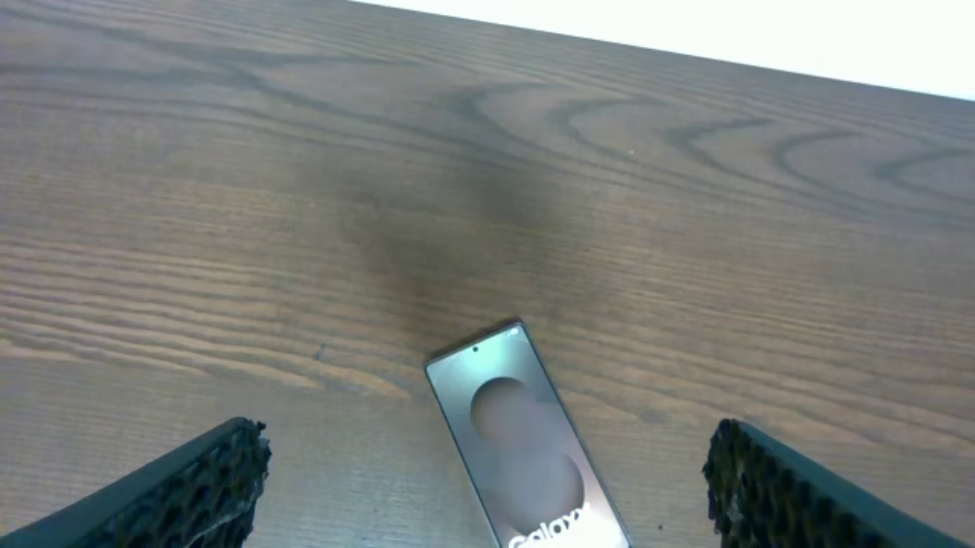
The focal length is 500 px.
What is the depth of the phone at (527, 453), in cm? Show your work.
Physical size: about 7.5 cm
Opposite edges: (472, 481), (574, 431)
Size in the image = sqrt((574 - 472)^2 + (481 - 431)^2) = 114 px
Depth = focal length * physical size / size in the image = 500 * 7.5 / 114 = 32.9 cm
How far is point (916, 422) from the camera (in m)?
0.373
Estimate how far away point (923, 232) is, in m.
0.438
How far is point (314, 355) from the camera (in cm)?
34.2
